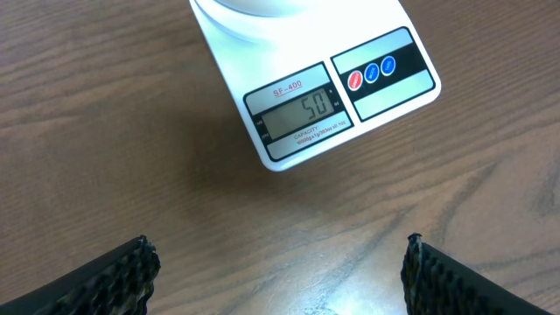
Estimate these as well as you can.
the display at pixel 301,114 relative offset (hand frame): 1.4 cm right / 0.8 cm up / 13.4 cm forward
